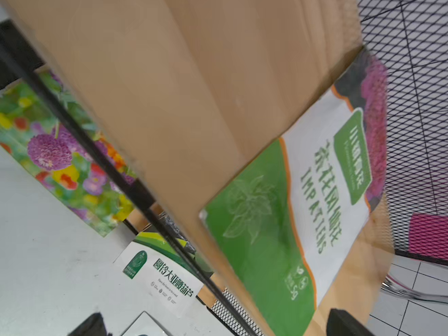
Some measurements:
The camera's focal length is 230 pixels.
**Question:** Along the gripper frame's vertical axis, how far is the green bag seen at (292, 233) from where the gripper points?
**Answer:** Up by 22 mm

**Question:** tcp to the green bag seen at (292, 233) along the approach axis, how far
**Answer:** 26 mm

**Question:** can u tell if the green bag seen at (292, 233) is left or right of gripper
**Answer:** Right

